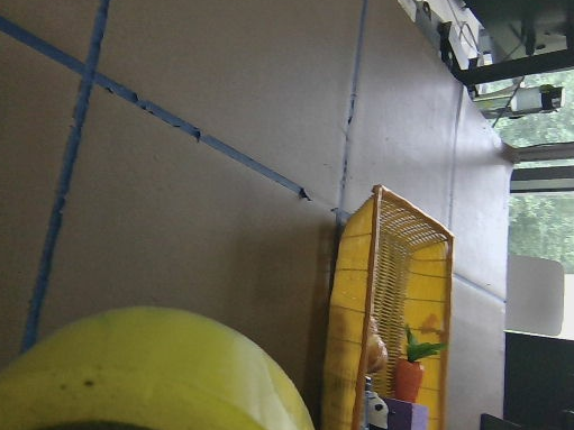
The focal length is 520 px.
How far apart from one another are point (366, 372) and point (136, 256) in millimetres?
304

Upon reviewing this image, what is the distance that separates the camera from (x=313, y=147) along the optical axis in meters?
0.598

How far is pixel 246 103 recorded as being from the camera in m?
0.521

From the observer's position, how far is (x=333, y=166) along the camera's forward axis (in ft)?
2.046

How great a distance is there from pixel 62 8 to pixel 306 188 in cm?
30.3

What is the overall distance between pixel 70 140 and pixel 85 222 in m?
0.062

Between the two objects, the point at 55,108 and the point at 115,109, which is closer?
the point at 55,108

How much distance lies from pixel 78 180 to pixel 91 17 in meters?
0.128

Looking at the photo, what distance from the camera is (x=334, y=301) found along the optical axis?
2.023ft

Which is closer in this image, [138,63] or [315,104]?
[138,63]

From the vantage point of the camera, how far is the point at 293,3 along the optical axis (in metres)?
0.585

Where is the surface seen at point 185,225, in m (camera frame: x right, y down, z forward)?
(-0.089, 0.009, 0.457)

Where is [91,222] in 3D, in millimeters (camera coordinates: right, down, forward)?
(-149, 6, 391)

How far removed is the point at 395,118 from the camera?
744 mm

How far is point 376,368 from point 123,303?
1.195ft

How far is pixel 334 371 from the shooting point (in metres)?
0.593

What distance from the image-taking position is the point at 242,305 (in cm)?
50.3

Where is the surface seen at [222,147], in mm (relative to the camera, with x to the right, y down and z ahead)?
(-61, -64, 495)

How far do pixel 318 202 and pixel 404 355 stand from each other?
0.966 ft

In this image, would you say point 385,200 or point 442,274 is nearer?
point 385,200

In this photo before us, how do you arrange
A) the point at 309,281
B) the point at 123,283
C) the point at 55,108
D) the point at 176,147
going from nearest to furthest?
the point at 55,108 → the point at 123,283 → the point at 176,147 → the point at 309,281

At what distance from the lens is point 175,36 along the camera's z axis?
459 mm

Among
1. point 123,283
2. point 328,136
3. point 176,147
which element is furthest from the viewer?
point 328,136
